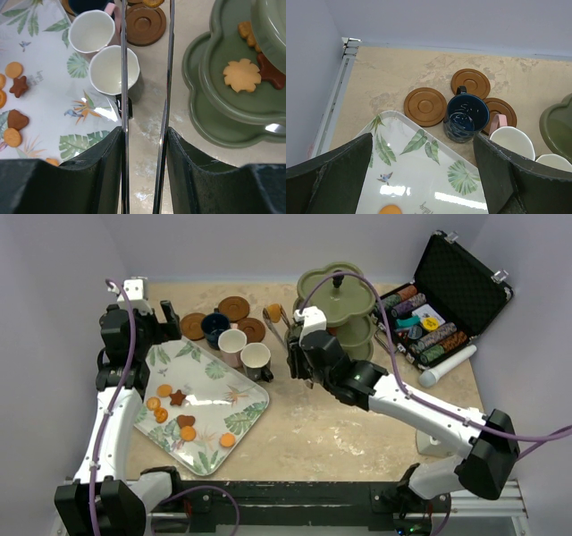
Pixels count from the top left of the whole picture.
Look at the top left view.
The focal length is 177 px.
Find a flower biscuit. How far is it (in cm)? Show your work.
Pixel: (241, 75)
Edge pixels: (224, 80), (259, 72)
Apparent size = sqrt((259 - 224)^2 + (80 - 72)^2) = 36 px
Physical size ≈ 4.3 cm
Distance = focal length * physical size / apparent size = 177 * 4.3 / 36 = 21.1 cm
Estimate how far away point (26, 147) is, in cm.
37.8
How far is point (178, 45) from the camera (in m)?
0.392
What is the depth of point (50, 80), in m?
0.403
